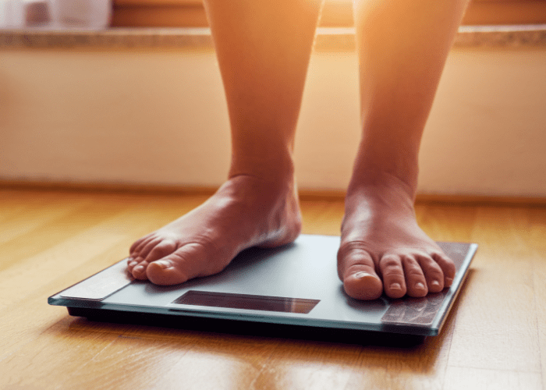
Q: What distance is the bathroom scale from the camera at?
A: 70.5 centimetres
Q: What depth does the camera see the spot at column 278, row 49 at?
A: 83.7 centimetres
Q: Not the pixel distance, the real one: how far is the bathroom scale at column 267, row 297 from the spot at column 242, row 115?
A: 20.9 centimetres
Q: From the camera, how far is the spot at column 242, row 115?
A: 84.8 centimetres
Q: What's the distance from my viewpoint to the spot at column 391, row 86?
A: 80.6 centimetres
